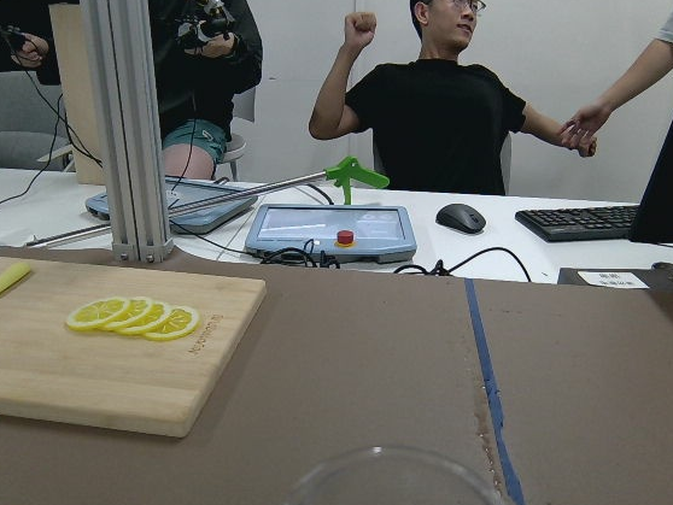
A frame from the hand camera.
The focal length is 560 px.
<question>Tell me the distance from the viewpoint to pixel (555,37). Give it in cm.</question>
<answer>231.9 centimetres</answer>
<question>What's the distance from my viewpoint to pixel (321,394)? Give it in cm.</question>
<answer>47.0 centimetres</answer>
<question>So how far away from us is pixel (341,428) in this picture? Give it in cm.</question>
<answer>43.2 centimetres</answer>
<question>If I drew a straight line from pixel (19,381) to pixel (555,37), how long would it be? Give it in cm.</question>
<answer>241.7 centimetres</answer>
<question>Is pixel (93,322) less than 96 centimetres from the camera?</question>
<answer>yep</answer>
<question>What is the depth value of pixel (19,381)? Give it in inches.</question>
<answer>17.6 inches</answer>
